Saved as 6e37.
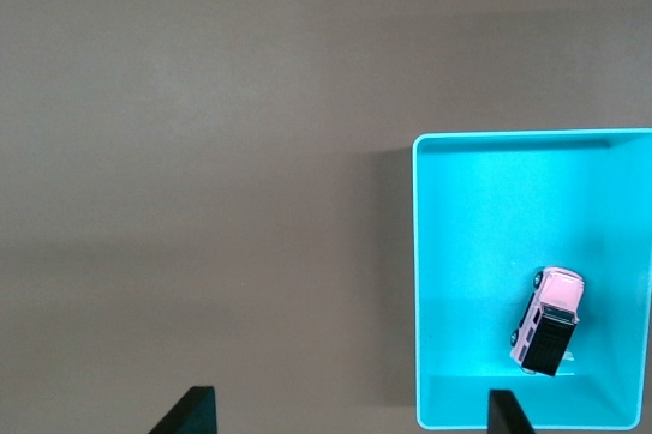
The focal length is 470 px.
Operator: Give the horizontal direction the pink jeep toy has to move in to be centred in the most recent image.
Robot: left
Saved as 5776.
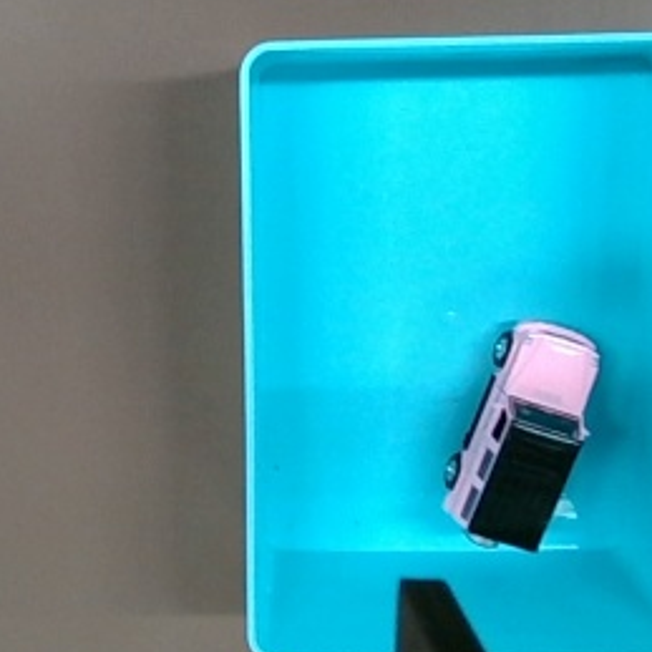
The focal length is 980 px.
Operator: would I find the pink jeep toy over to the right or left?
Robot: right
